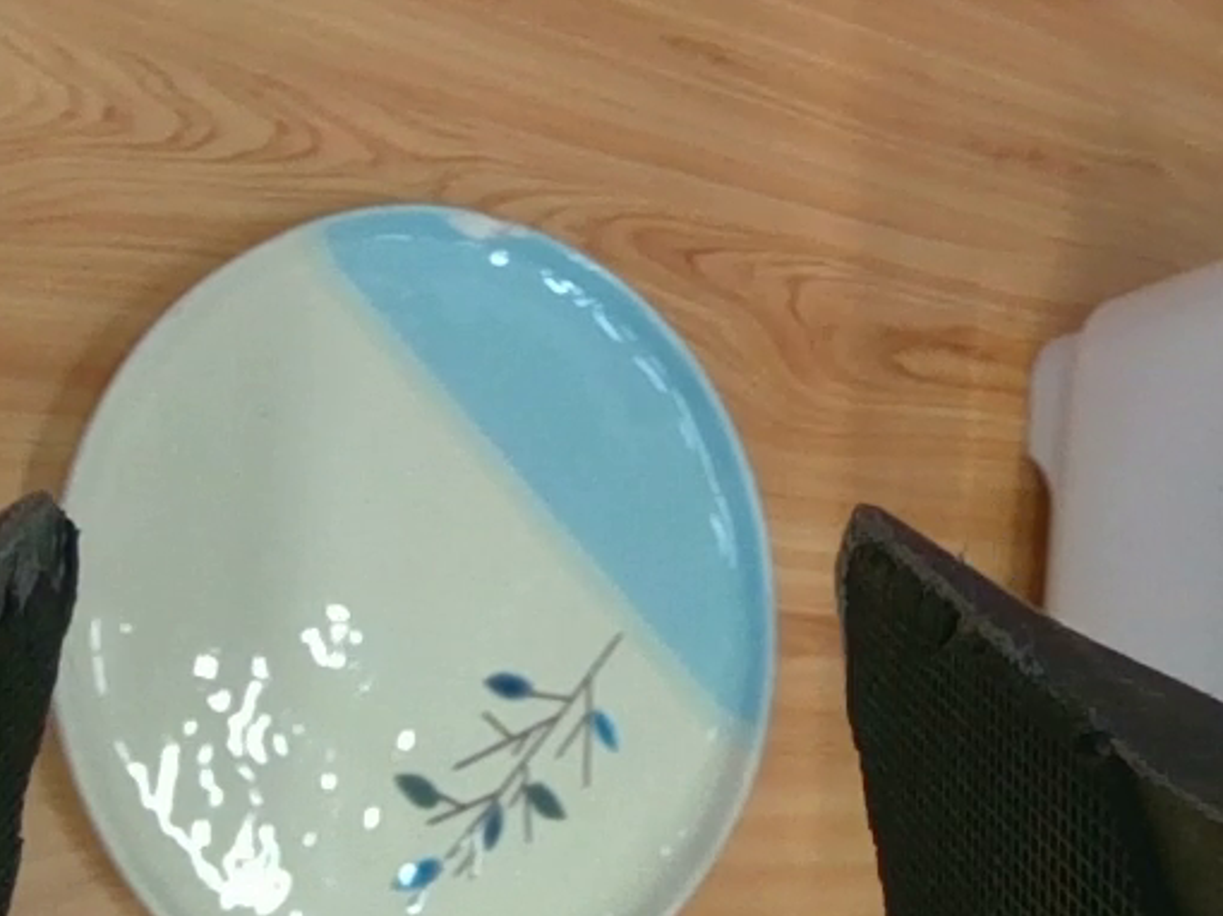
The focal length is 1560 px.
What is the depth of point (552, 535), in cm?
42.3
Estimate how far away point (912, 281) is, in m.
0.52
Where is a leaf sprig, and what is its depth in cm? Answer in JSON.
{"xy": [531, 751], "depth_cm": 40.9}
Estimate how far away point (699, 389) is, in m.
0.45
